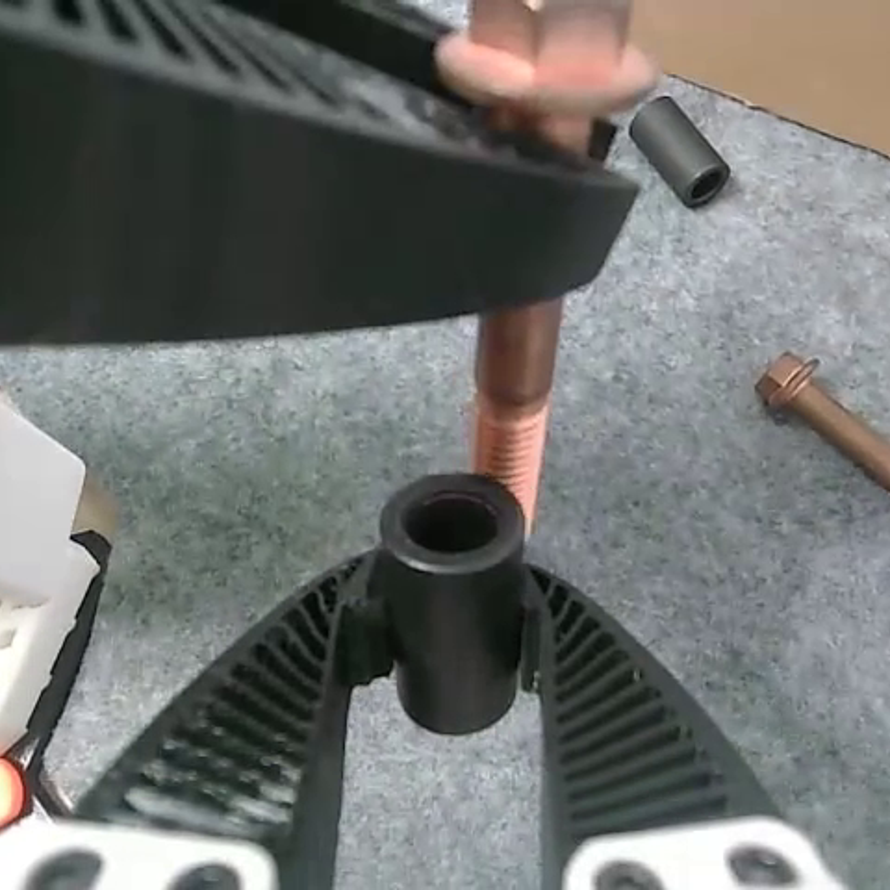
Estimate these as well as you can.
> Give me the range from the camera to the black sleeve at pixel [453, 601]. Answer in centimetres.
Roughly 11cm.
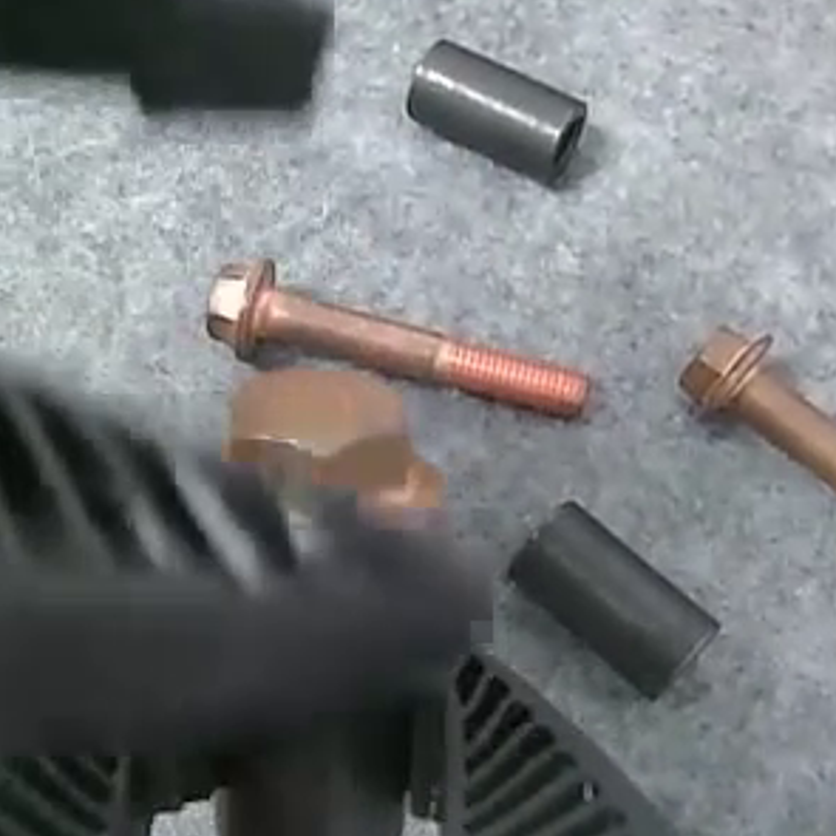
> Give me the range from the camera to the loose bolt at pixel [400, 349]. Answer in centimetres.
Roughly 24cm.
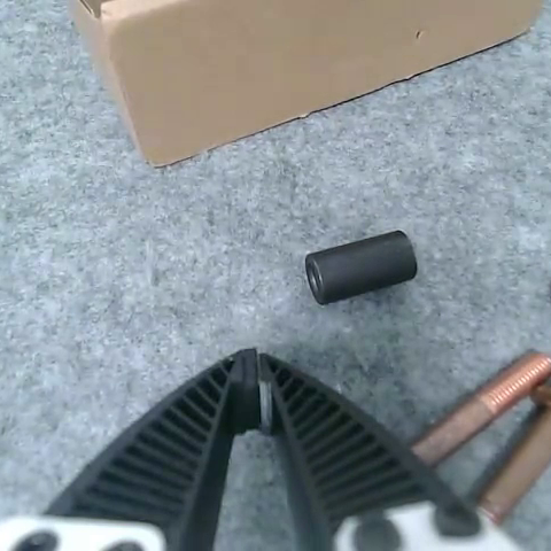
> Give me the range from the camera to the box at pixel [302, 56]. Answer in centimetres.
Roughly 19cm.
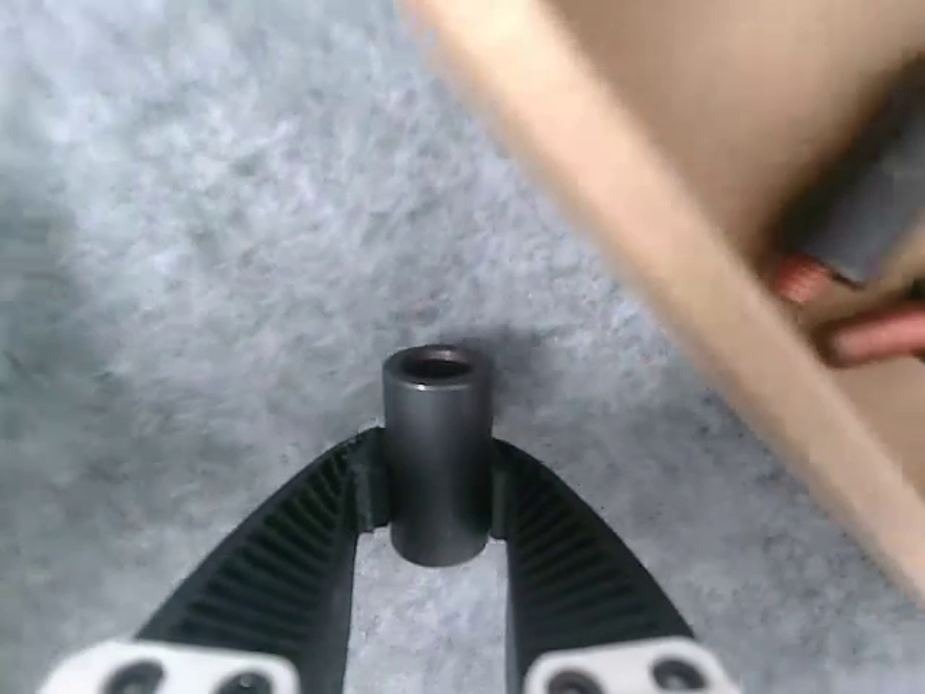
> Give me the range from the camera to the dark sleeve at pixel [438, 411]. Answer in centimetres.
Roughly 10cm.
